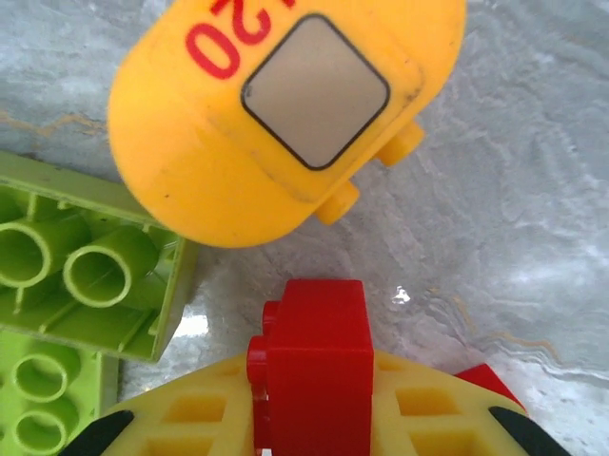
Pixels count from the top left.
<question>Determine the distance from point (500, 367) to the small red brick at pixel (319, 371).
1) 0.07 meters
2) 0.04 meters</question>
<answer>1)</answer>
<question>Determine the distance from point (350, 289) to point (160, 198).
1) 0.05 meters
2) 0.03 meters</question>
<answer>1)</answer>
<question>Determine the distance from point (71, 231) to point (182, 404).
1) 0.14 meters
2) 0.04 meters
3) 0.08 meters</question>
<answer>2)</answer>
